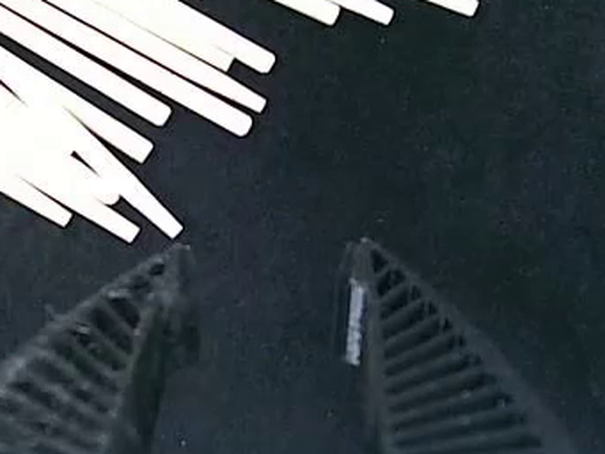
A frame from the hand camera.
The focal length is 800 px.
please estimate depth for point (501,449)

9.6 cm.

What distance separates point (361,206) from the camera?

21.0 cm.

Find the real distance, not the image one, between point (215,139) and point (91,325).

9.6 cm.

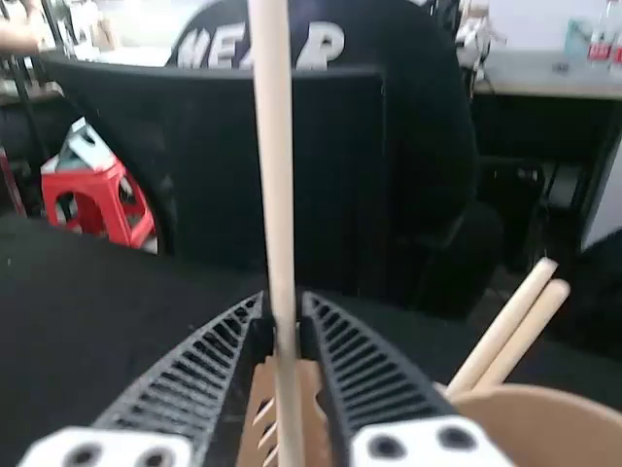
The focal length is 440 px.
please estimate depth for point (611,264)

102.1 cm.

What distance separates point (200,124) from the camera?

50.8 cm.

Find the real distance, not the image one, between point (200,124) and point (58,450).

47.0 cm.

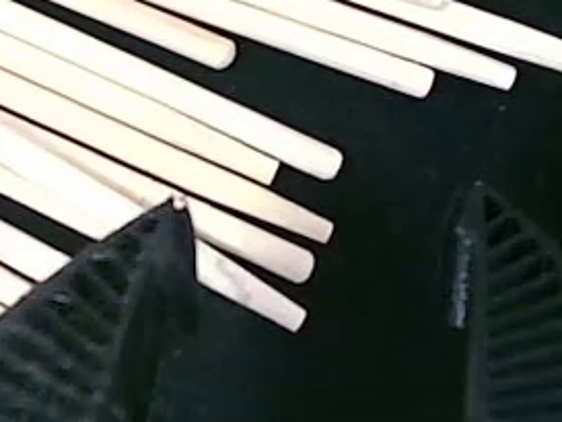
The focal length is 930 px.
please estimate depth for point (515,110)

16.5 cm.

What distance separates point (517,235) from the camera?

12.3 cm.

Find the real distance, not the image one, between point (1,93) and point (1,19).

1.2 cm.

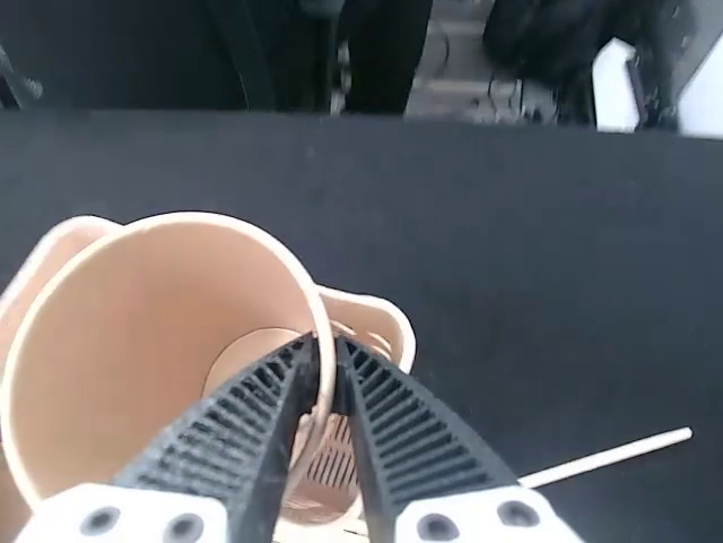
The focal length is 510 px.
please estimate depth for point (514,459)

28.9 cm.

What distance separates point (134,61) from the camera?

47.7 cm.

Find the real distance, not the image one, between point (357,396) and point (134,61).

47.4 cm.

